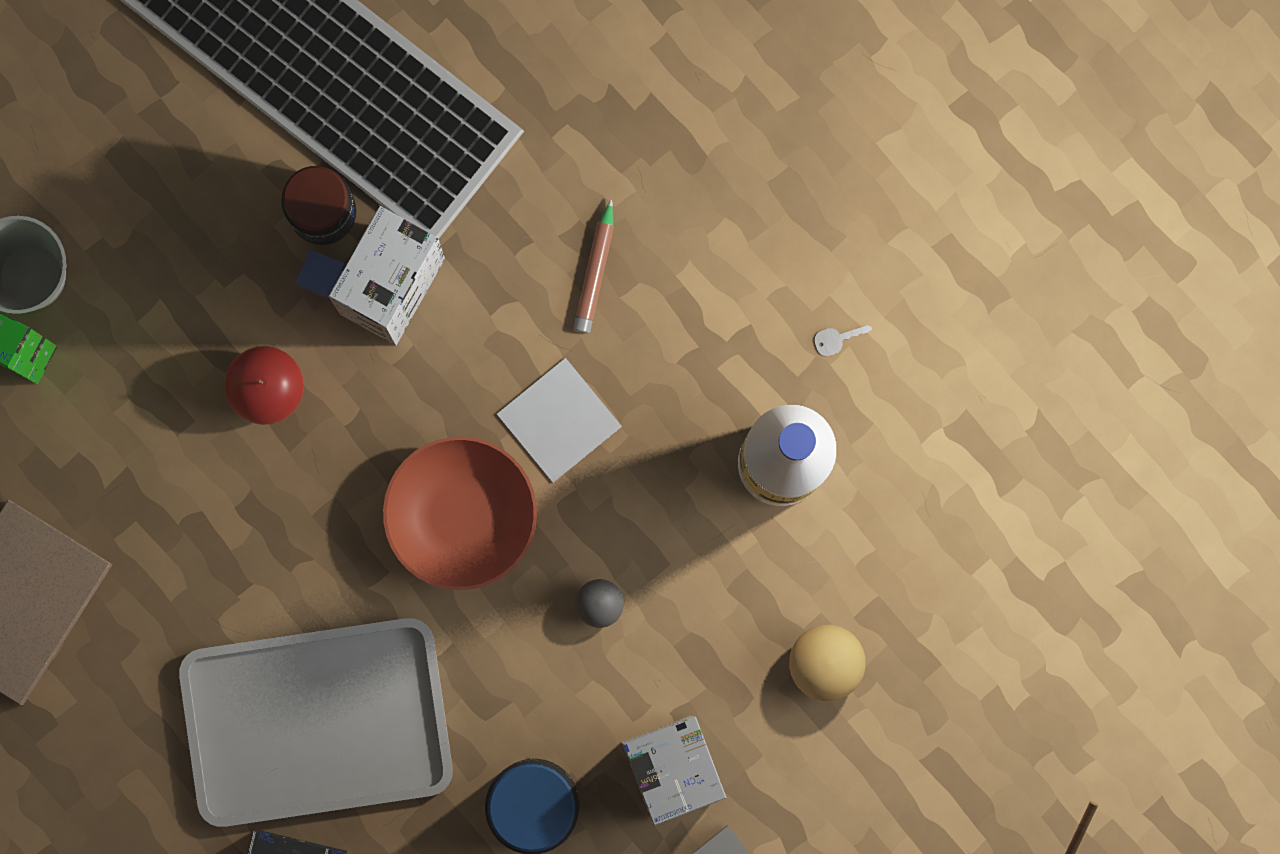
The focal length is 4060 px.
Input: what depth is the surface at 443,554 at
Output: 11.7 ft
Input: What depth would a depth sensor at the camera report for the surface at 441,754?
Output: 11.7 ft
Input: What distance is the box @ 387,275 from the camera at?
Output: 11.2 ft
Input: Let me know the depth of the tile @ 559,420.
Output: 11.8 ft
